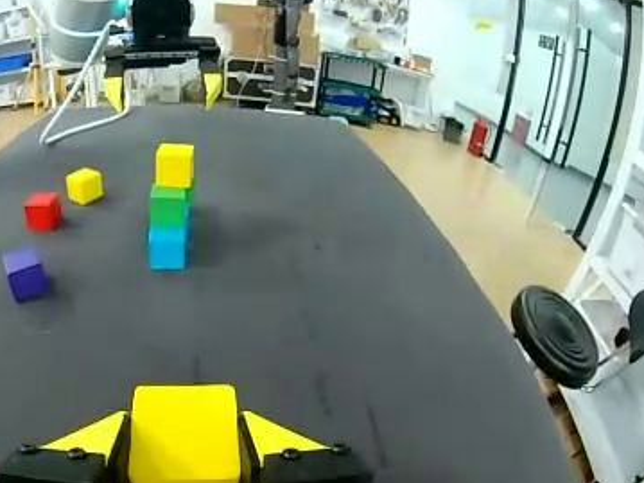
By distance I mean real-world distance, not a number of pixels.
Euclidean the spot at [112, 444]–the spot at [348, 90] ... 4349 mm
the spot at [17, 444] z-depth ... 137 mm
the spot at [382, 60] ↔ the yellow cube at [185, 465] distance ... 4991 mm
